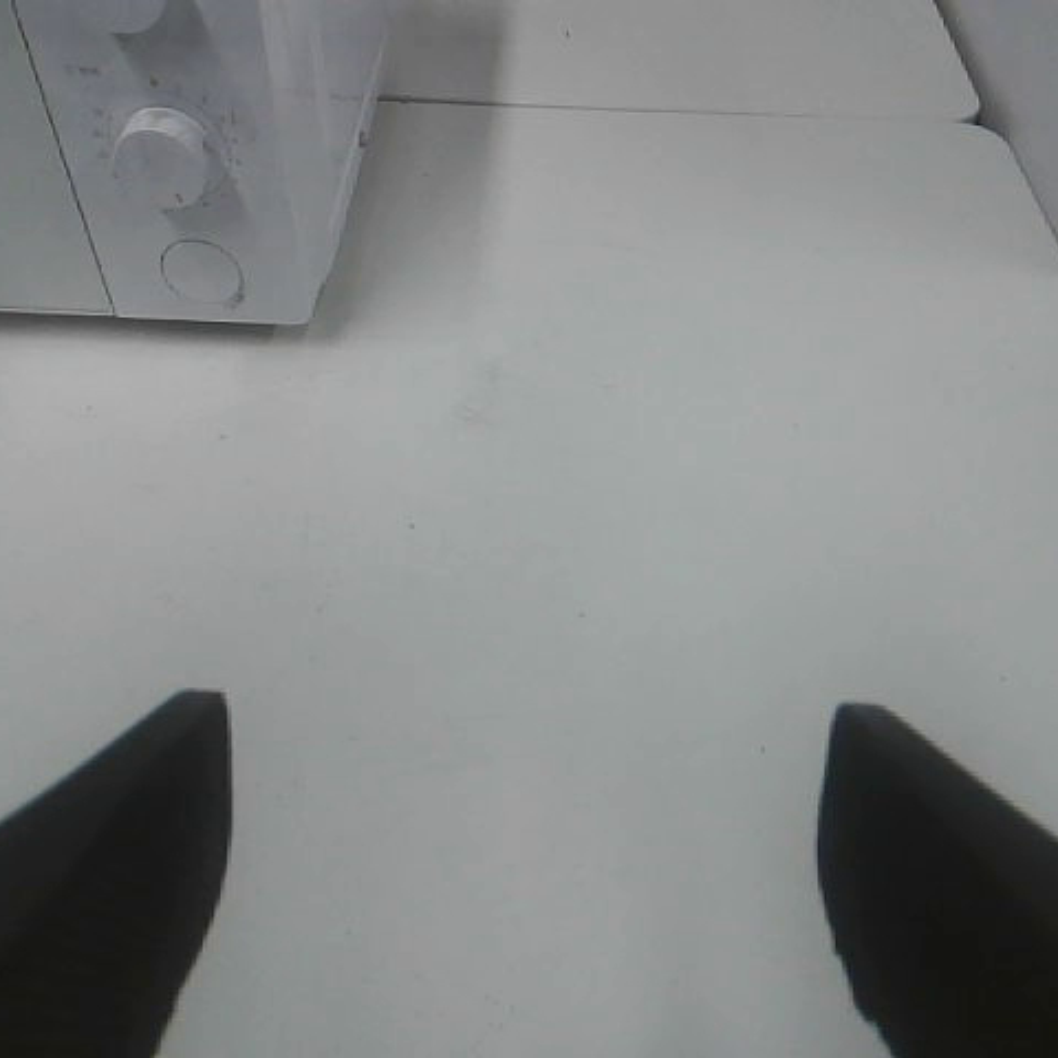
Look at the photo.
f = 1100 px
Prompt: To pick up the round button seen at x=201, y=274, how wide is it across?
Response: The round button seen at x=201, y=274: about 36 mm.

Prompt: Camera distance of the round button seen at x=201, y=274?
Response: Around 502 mm.

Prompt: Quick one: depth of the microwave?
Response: That's 442 mm.

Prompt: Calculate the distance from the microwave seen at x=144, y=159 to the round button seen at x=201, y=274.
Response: It's about 69 mm.

